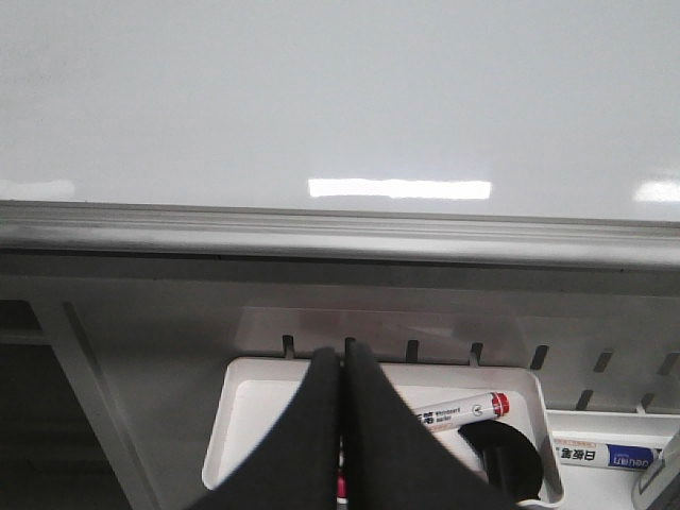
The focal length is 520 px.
In the wrist cam view, is the white tray at (245, 420) up or down from where the gripper points, and by how much? In inches, please. -> 5.8 in down.
What's the left-right separation from the fingertips to the red-capped marker at (465, 409)? In inches, please. -> 3.1 in right.
How far is the white tray at (245, 420) laterally from where the fingertips are? In inches, please. -> 2.4 in left.
